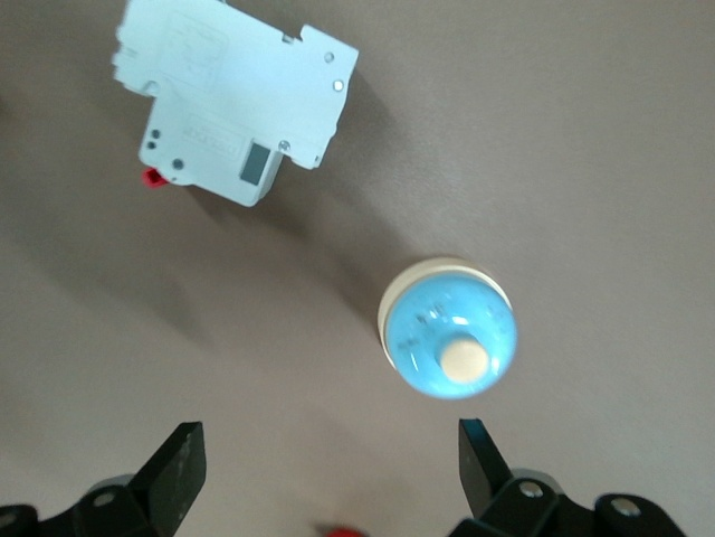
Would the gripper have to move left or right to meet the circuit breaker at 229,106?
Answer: Left.
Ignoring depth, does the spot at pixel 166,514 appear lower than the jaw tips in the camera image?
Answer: Yes.
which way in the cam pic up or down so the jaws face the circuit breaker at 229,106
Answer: Up.
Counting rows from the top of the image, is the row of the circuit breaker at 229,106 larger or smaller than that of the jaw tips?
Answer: Smaller.
